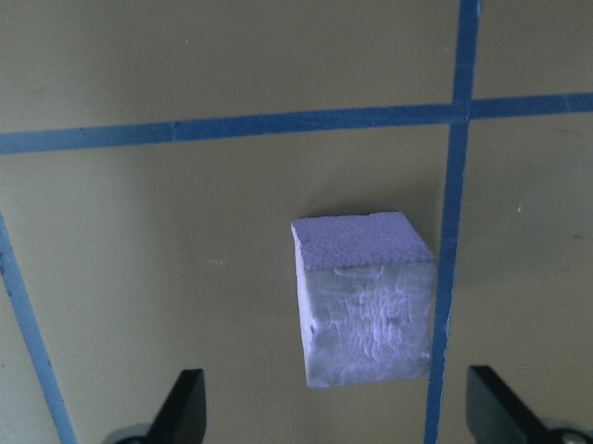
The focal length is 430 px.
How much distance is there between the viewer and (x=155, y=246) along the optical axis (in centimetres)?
23.2

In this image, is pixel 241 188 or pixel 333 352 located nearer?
pixel 333 352

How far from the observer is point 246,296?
0.246m

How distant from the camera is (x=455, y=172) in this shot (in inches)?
8.98

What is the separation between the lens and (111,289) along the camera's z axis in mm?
239

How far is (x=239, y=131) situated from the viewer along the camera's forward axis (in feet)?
0.699

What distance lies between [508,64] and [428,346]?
0.466ft

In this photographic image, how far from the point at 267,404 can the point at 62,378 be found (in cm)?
12.6

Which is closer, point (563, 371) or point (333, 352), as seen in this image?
point (333, 352)

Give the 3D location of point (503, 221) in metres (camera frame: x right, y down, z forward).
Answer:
(0.113, 0.001, 0.241)

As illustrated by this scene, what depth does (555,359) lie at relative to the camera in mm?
280

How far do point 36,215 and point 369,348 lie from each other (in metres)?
0.180

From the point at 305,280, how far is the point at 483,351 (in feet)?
0.525

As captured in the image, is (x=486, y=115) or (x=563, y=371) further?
(x=563, y=371)

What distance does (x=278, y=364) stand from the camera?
265 millimetres

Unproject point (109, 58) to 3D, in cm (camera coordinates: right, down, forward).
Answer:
(-8.9, -7.4, 19.7)

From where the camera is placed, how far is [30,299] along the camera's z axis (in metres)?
0.237

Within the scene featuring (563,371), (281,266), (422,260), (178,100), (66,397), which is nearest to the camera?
(422,260)

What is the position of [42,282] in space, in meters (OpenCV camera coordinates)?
(-0.142, 0.035, 0.234)

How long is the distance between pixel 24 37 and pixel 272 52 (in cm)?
11.2

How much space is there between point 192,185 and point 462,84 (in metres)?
0.145

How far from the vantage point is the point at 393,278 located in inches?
7.08

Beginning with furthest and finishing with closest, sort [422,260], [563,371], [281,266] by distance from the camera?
[563,371]
[281,266]
[422,260]
